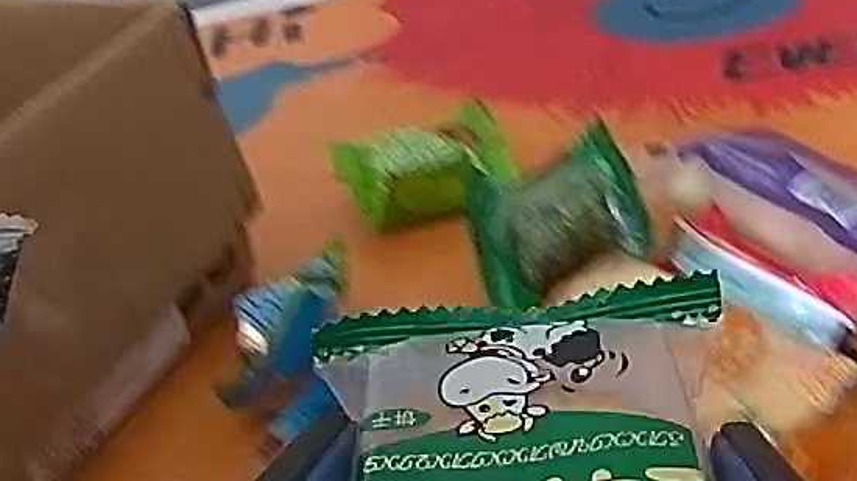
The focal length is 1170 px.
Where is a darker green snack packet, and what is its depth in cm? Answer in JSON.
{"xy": [536, 228], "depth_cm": 33.5}
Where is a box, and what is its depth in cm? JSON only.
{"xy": [77, 115], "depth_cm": 29.8}
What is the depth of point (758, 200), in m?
0.33
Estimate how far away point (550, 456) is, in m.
0.13
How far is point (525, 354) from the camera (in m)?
0.15
